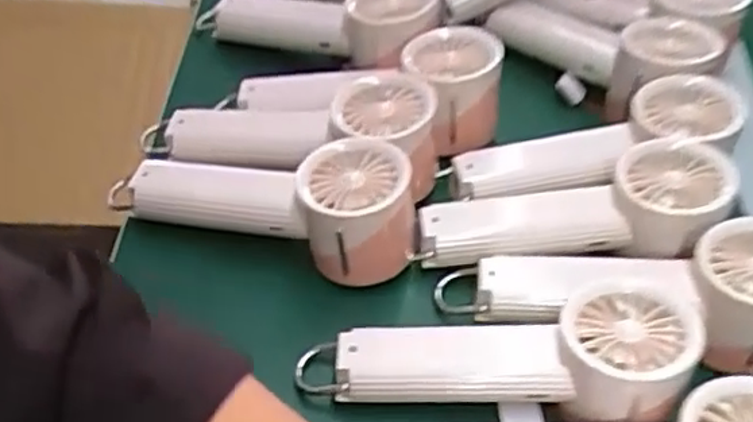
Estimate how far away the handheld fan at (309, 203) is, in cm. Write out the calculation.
Opposite edges: (107, 201), (412, 176)
Actual size ~ 18.4 cm
Size in the image = sqrt((412 - 107)**2 + (201 - 176)**2) = 306 px
Focal length ~ 780 px
Distance = focal length * actual size / size in the image = 780 * 18.4 / 306 = 46.9 cm
